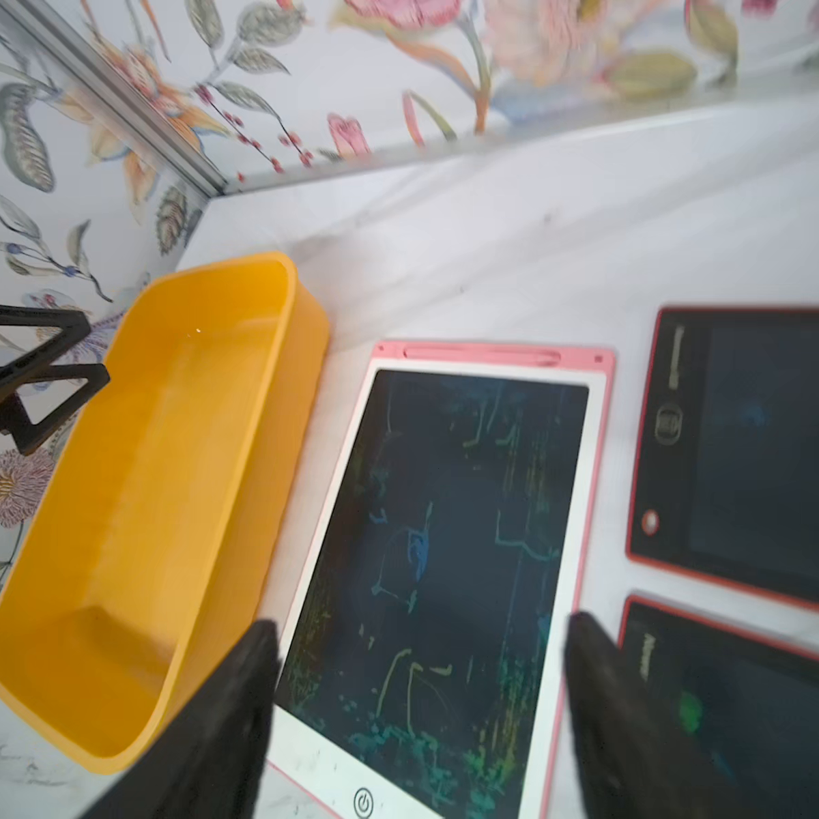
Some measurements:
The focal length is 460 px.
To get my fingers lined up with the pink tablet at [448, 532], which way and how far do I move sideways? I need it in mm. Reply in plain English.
The TCP must translate sideways to align with the pink tablet at [448, 532], by 19 millimetres right.

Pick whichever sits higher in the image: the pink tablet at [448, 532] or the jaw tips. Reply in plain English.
In the image, the pink tablet at [448, 532] appears higher than the jaw tips.

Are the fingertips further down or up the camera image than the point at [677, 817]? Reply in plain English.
In the camera image, the fingertips appear further up.

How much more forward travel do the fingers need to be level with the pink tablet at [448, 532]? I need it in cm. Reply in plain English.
Counting only the direction the gripper points, the pink tablet at [448, 532] is ahead of the jaw tips by 16.1 centimetres.

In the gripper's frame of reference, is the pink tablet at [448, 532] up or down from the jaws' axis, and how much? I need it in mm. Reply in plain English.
The up/down move of the end effector in its own frame that lines it up with the pink tablet at [448, 532] is 115 millimetres down.

